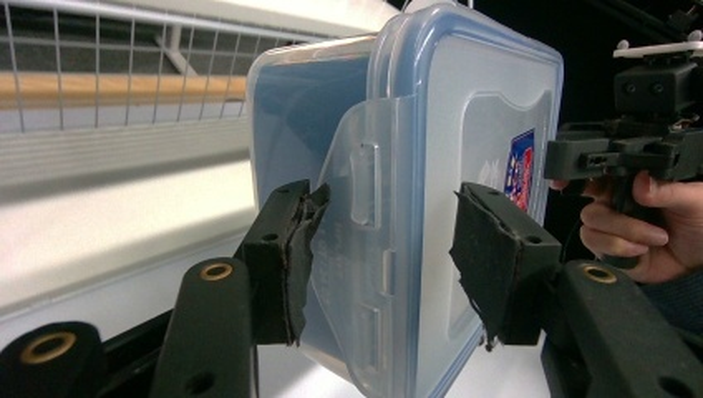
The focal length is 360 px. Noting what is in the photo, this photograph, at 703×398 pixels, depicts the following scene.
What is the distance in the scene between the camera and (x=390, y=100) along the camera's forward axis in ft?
0.293

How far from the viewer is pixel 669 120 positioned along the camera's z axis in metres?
0.246

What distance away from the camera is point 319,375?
10.50 inches

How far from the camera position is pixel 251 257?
0.247 ft

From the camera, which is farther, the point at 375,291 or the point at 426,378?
the point at 426,378

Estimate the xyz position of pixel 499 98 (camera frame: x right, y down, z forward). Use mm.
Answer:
(68, -46, 165)

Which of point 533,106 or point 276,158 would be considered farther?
point 533,106

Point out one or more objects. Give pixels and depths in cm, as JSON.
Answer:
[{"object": "box", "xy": [465, 108], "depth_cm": 12.3}]

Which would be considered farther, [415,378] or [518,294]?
[415,378]

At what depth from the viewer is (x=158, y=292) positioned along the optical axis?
0.859ft

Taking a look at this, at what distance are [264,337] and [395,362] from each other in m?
0.050

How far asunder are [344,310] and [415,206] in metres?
0.050

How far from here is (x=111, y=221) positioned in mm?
271

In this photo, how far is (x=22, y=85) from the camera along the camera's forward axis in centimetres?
35.3

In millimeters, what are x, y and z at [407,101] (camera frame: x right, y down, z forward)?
(14, -24, 88)

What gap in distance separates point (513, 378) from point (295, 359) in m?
0.214

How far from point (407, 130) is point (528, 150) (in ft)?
0.516

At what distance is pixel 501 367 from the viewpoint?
0.345 meters
